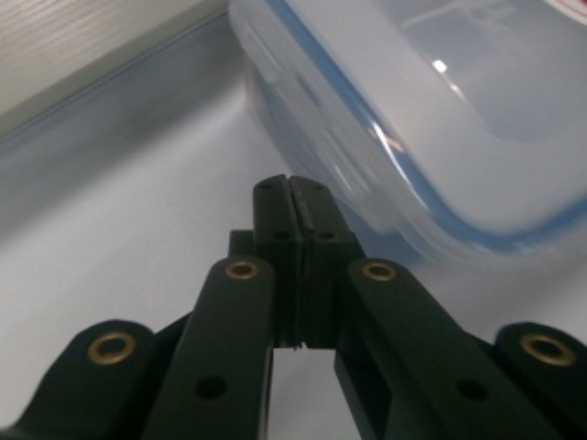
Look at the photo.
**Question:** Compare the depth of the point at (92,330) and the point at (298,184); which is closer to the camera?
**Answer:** Pretty sure it's the point at (92,330).

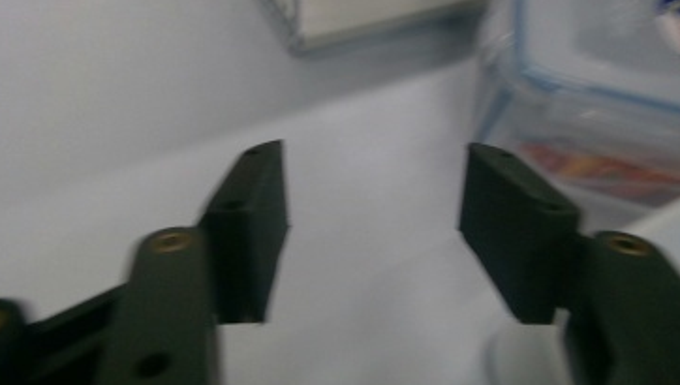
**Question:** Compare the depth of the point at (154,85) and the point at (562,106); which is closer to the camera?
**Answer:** Pretty sure it's the point at (562,106).

